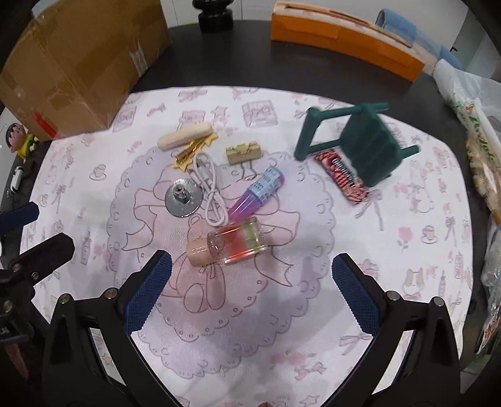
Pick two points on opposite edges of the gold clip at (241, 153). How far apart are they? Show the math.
Physical size ≈ 3.2 cm
Edge pixels: (226, 157), (260, 148)
Apparent size = √((260 − 226)² + (157 − 148)²) = 35 px
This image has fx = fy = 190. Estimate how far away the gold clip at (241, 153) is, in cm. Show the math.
Distance from the camera = focal length × physical size / apparent size = 190 × 3.2 / 35 = 17.4 cm
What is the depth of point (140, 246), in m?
0.158
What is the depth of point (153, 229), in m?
0.164
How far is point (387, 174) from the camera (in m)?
0.138
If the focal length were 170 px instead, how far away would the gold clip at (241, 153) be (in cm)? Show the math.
Distance from the camera = focal length × physical size / apparent size = 170 × 3.2 / 35 = 15.5 cm
